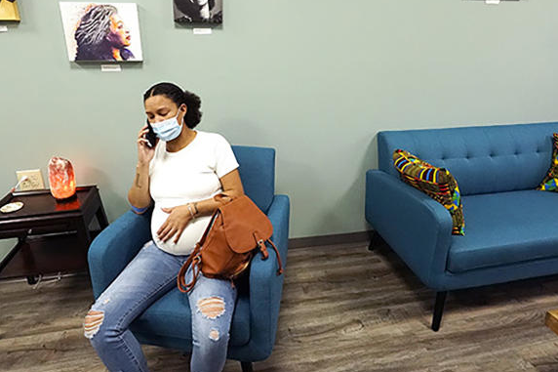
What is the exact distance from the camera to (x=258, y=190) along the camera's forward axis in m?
1.78

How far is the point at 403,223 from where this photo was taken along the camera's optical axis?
6.18 feet

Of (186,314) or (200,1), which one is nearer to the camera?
(186,314)

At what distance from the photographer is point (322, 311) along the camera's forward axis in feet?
6.36

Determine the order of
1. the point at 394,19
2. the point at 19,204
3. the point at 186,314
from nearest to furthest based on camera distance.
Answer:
1. the point at 186,314
2. the point at 19,204
3. the point at 394,19

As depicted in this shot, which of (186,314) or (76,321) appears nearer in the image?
(186,314)

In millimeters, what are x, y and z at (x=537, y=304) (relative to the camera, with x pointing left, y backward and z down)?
(-1413, -2033, 625)

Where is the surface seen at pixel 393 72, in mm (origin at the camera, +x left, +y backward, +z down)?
(-733, -2136, -743)

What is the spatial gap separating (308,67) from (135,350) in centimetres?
165

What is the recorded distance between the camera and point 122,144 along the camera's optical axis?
1.94 meters

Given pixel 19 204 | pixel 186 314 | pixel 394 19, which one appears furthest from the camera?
pixel 394 19

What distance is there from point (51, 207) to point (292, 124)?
1.39m

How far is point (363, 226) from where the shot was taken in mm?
2541

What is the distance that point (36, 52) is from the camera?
1.66 meters

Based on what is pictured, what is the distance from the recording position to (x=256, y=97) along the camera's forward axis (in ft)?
6.54

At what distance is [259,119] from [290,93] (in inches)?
9.9

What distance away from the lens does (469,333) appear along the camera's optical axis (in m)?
1.84

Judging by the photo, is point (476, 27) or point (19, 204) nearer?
point (19, 204)

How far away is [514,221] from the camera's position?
74.8 inches

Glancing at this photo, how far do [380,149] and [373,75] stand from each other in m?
0.48

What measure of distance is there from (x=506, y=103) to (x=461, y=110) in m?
0.34

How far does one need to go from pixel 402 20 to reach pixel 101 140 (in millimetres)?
1954

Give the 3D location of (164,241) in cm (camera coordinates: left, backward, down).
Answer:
(48, -141, 22)
